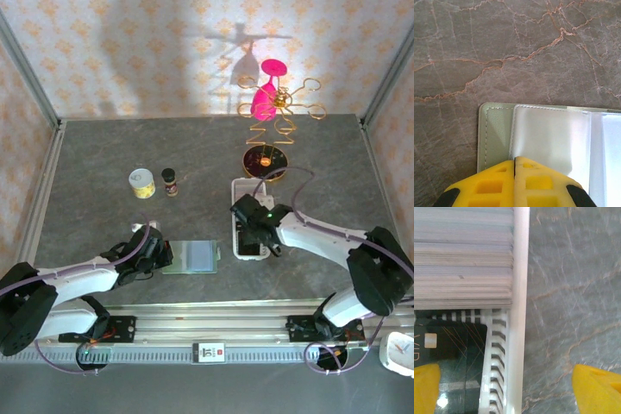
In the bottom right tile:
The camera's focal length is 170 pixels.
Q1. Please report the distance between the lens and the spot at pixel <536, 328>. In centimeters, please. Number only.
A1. 14.9

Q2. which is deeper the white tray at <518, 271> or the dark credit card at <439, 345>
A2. dark credit card

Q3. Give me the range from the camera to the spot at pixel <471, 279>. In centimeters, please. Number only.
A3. 8.0

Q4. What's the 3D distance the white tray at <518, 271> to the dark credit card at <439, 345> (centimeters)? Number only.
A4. 8.0

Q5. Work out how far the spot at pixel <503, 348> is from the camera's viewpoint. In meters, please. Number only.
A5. 0.118

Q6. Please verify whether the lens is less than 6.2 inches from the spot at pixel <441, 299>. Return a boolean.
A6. true

